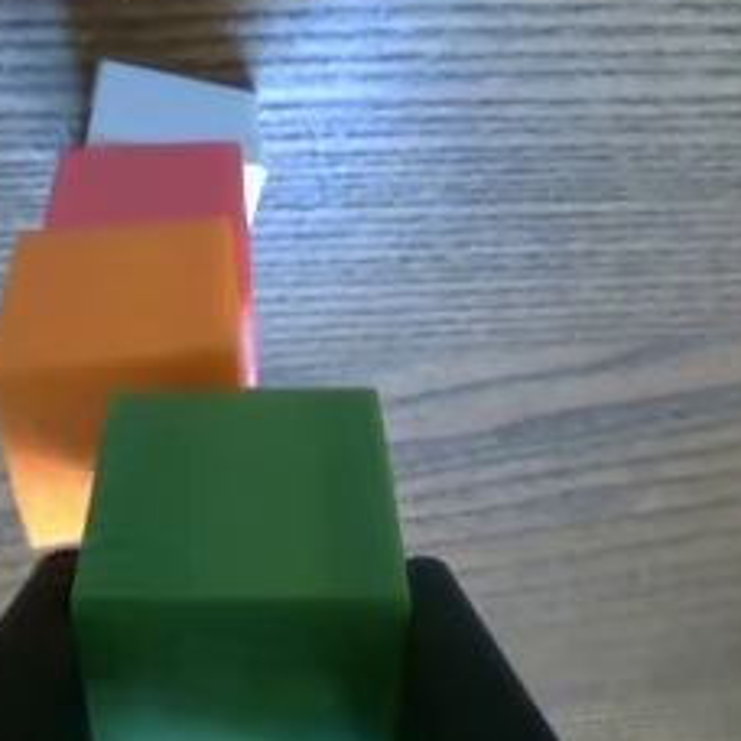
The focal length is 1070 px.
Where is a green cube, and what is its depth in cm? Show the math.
Location: (245, 567)
Edge pixels: (72, 596), (404, 591)
Apparent size = sqrt((404 - 72)^2 + (596 - 591)^2) = 332 px
Real size ≈ 2.5 cm
Distance from the camera = focal length * real size / apparent size = 1070 * 2.5 / 332 = 8.1 cm
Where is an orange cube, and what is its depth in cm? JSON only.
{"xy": [121, 294], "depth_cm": 11.5}
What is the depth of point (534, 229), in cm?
19.0
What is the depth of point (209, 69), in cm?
17.0
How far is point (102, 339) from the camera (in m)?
0.110
